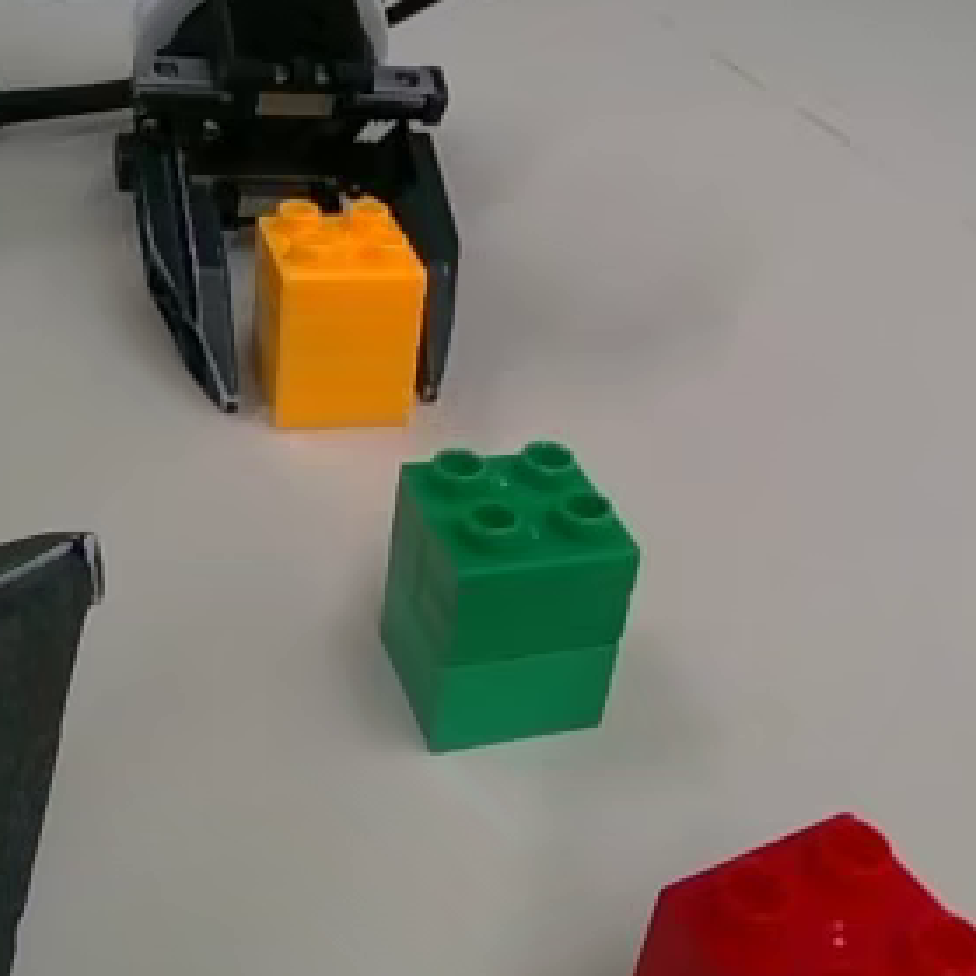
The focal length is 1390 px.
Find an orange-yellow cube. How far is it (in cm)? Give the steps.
Location: (341, 274)
Edge pixels: (341, 215), (341, 425)
Size in pixels = 425 − 215 = 210 px
Physical size ≈ 4.5 cm
Depth = focal length × physical size / size in pixels = 1390 × 4.5 / 210 = 29.8 cm
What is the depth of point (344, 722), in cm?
22.8
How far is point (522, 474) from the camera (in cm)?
22.7
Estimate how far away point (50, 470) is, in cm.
27.3
